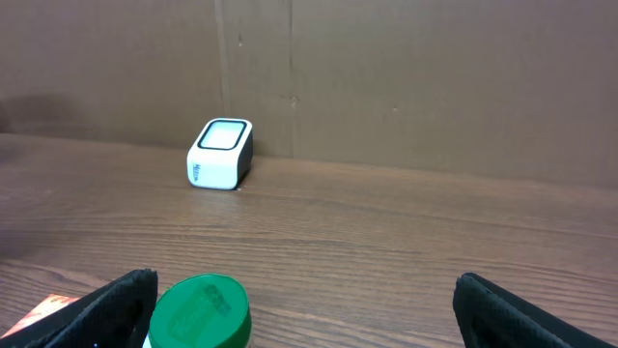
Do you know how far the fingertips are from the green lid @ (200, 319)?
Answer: Approximately 14.2 cm
